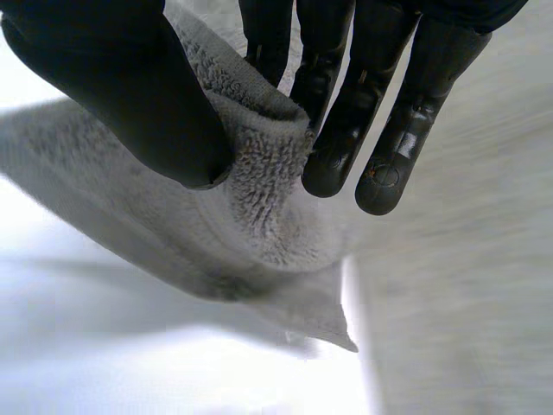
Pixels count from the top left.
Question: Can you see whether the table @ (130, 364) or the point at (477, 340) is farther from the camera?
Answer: the point at (477, 340)

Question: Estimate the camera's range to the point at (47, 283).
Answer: 23.0 cm

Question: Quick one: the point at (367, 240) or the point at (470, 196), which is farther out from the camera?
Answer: the point at (367, 240)

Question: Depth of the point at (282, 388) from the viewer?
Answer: 37.8 cm

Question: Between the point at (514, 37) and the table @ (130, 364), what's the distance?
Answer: 71.1 cm

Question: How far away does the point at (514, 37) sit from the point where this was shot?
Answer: 55.8 cm

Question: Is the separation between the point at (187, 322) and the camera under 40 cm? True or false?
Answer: true

